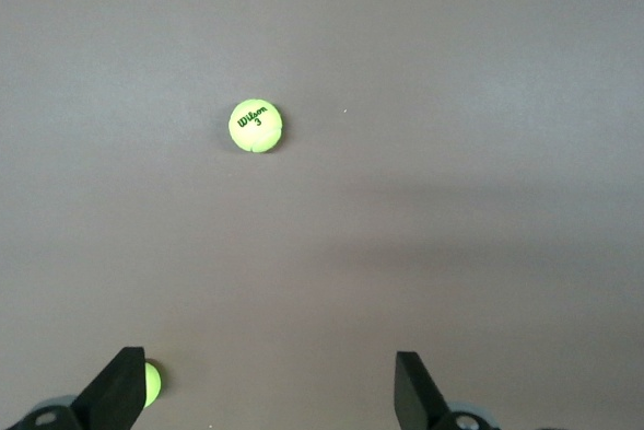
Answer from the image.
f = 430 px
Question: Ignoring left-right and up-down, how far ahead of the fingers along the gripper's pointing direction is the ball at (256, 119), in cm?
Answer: 37.9 centimeters.

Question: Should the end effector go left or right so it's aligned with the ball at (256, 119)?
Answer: Left.

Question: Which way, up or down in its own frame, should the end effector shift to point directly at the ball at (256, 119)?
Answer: Up.

